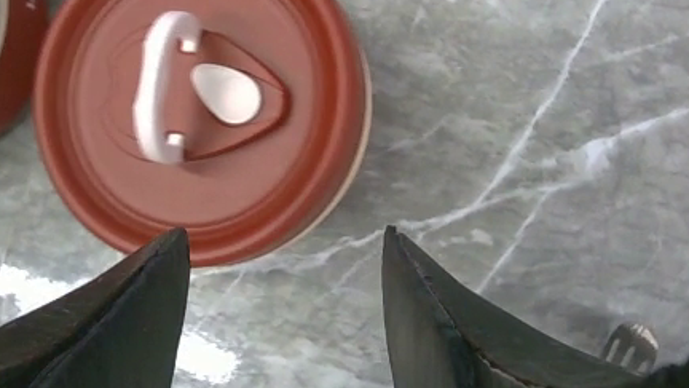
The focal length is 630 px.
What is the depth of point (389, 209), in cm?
26.1
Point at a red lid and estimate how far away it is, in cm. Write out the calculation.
Pixel: (254, 178)
Endpoints: (46, 162), (350, 32)
Apparent size = √((350 − 46)² + (162 − 32)²) = 331 px
True size ≈ 11.2 cm
Depth = focal length × true size / apparent size = 630 × 11.2 / 331 = 21.3 cm
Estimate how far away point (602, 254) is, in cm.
24.9
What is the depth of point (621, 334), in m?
0.246
